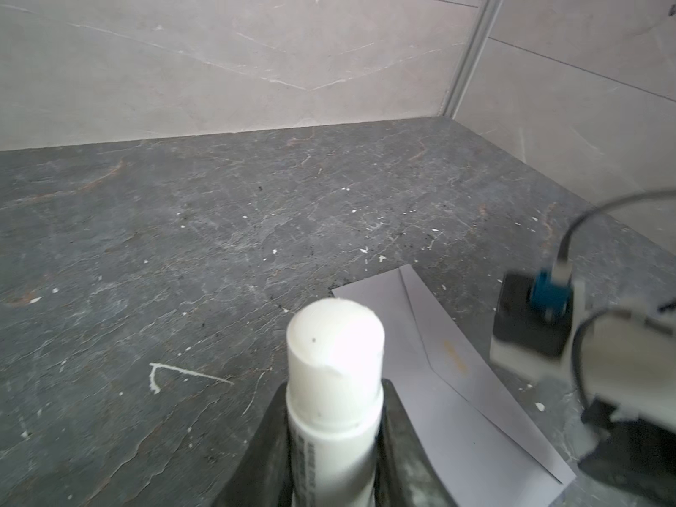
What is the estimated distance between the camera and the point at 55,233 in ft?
0.992

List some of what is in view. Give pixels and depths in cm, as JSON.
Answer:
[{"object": "uncapped white glue stick", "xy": [334, 347], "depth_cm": 6.1}, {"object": "dark stone floor", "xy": [105, 263], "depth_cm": 28.8}]

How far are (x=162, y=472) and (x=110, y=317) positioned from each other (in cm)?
13.4

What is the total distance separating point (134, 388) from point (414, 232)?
34.7cm

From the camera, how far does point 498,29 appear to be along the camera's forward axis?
0.660 metres

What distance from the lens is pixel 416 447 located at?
73mm

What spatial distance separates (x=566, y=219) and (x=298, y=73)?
554 mm

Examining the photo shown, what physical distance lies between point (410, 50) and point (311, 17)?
264 mm

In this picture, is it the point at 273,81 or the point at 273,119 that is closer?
the point at 273,81

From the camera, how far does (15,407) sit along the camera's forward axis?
20.2 centimetres

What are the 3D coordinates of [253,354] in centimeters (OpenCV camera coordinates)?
(-7.5, 8.3, 25.4)

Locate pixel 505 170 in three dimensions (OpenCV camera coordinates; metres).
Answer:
(0.356, -0.165, 0.597)

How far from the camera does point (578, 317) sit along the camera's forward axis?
0.463 feet

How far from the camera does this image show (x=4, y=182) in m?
0.336

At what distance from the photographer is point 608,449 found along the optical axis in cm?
16.4

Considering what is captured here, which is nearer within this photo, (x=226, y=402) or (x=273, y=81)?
(x=226, y=402)

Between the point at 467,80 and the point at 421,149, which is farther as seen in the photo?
the point at 467,80

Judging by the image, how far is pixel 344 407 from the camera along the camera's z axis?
0.063m
